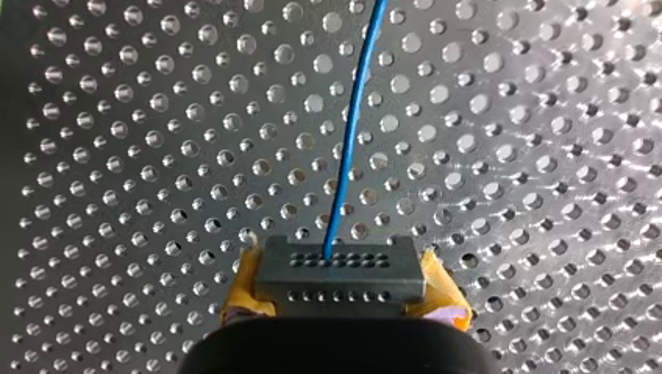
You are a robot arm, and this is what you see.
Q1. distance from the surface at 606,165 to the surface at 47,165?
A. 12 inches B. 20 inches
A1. A

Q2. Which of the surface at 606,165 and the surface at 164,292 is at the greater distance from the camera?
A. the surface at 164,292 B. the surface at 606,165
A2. A

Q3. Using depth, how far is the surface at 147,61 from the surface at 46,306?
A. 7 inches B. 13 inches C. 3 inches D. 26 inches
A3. A

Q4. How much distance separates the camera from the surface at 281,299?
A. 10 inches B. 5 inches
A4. B

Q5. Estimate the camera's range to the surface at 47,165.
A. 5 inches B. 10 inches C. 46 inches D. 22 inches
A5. B

